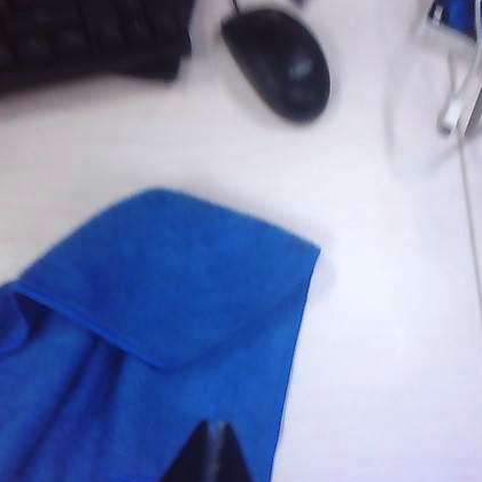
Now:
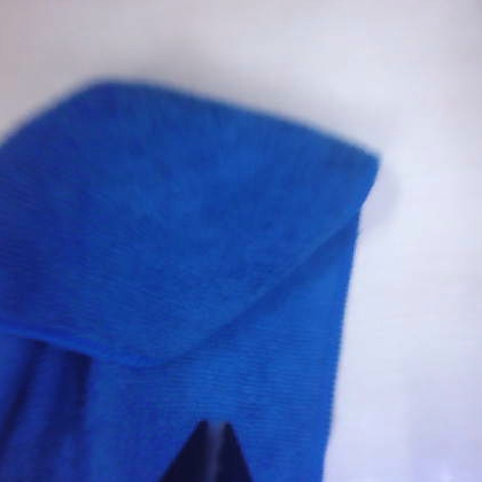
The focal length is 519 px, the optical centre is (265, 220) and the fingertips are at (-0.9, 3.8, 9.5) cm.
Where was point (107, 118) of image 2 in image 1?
[159, 207]
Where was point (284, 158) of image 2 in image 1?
[260, 243]
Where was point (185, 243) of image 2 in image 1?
[194, 286]
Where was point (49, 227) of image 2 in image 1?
[117, 266]
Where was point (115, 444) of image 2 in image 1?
[133, 417]
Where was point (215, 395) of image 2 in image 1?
[202, 400]
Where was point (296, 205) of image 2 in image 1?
[266, 271]
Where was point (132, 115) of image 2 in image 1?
[173, 207]
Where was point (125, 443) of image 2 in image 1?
[140, 418]
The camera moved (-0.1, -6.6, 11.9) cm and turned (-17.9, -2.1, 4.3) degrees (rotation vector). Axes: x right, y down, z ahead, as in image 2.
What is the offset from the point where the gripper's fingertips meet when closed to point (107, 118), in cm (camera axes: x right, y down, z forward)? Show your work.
Match in image 1: (159, 207)
Lens distortion: small
Without the rotation = (159, 207) rotated by (17.9, 2.1, -4.3) degrees = (166, 47)
Shift in y = 47 - 118 = -71 px
Pixels from centre = 47 - 220 = -173 px
Depth = (focal length * move down - pixels from centre * move ahead) / shift = (519 * (-6.6) - (-173) * 11.9) / (-71) = (-3425.4 - (-2058.7)) / (-71) = -1366.7 / (-71) = 19.2 cm
Right of the camera = (x - centre x) * depth / focal length = (107 - 265) * 19.2 / 519 = -5.8 cm
Down from the camera = (y - centre y) * depth / focal length = (118 - 220) * 19.2 / 519 = -3.8 cm
From the fingertips = (right, down, depth) - fingertips = (-5.8, -3.8, 19.2) - (-0.9, 3.8, 9.5) = (-4.9, -7.6, 9.7) cm
Between the fingers? no
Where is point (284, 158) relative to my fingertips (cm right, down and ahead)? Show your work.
Match in image 1: (260, 243)
Lens distortion: small
Without the rotation = (260, 243) rotated by (17.9, 2.1, -4.3) degrees = (275, 77)
Shift in y = 77 - 158 = -81 px
Pixels from centre = 77 - 220 = -143 px
Depth = (focal length * move down - pixels from centre * move ahead) / shift = (519 * (-6.6) - (-143) * 11.9) / (-81) = (-3425.4 - (-1701.7)) / (-81) = -1723.7 / (-81) = 21.3 cm
Right of the camera = (x - centre x) * depth / focal length = (284 - 265) * 21.3 / 519 = 0.8 cm
Down from the camera = (y - centre y) * depth / focal length = (158 - 220) * 21.3 / 519 = -2.5 cm
From the fingertips = (right, down, depth) - fingertips = (0.8, -2.5, 21.3) - (-0.9, 3.8, 9.5) = (1.7, -6.3, 11.8) cm
Between the fingers? no
